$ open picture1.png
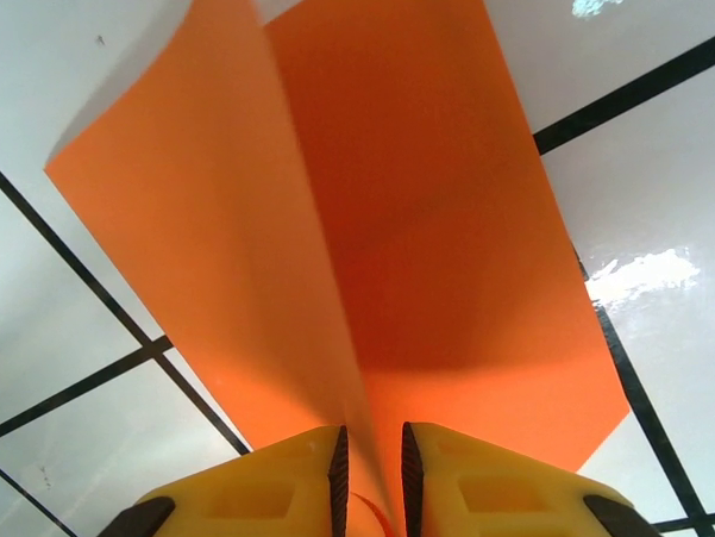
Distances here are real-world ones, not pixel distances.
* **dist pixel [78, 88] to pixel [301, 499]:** 8.8cm
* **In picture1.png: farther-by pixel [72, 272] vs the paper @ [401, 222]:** 2.5cm
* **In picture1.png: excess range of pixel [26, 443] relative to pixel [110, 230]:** 4.8cm
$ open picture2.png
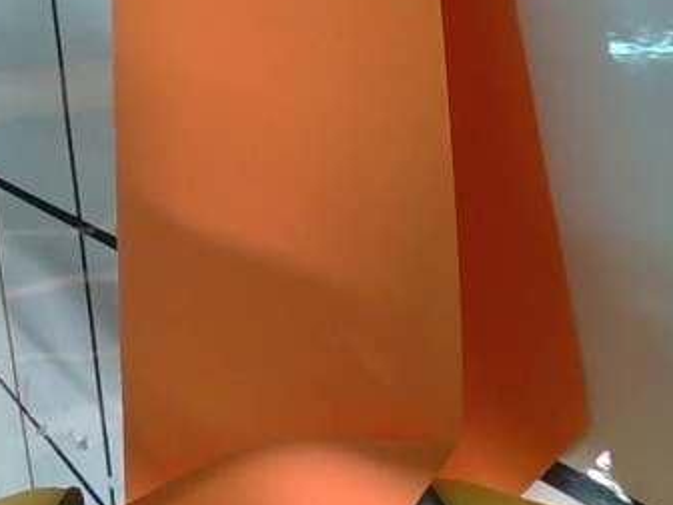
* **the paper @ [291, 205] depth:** 12.6cm
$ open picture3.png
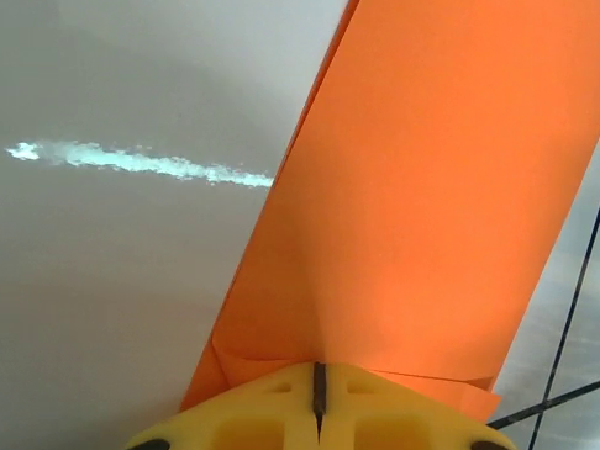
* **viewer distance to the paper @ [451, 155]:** 10.3cm
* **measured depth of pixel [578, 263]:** 15.6cm
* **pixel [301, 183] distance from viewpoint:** 8.2cm
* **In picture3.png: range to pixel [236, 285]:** 8.0cm
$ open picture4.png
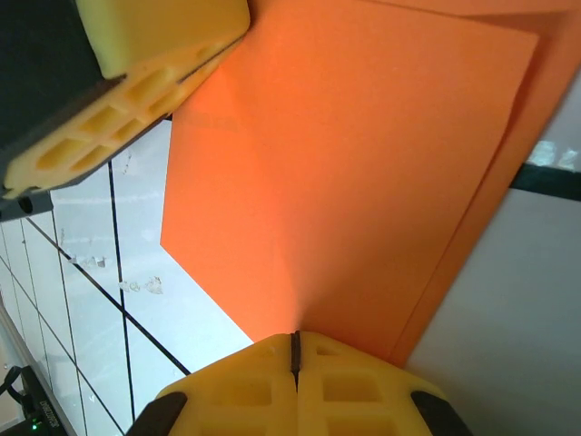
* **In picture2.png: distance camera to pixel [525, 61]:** 9.3cm
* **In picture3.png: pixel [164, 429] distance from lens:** 6.8cm
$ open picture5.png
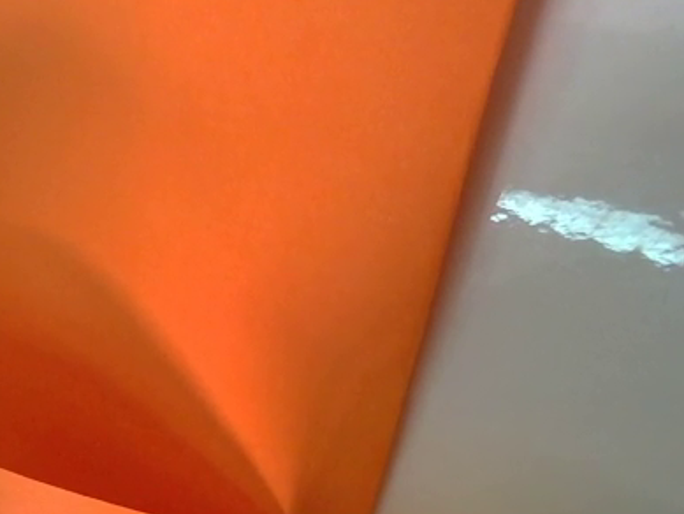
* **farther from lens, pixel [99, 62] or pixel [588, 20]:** pixel [99, 62]
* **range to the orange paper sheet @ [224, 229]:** 8.9cm
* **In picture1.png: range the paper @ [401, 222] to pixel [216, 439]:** 8.7cm
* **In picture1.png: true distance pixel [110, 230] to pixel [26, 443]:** 9.8cm
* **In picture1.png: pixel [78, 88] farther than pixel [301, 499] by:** 3.1cm
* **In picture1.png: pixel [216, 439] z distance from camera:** 13.4cm
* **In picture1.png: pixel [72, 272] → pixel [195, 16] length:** 7.1cm
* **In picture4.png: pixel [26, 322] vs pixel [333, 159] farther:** pixel [26, 322]
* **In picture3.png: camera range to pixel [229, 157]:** 7.3cm
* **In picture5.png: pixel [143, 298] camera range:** 9.7cm
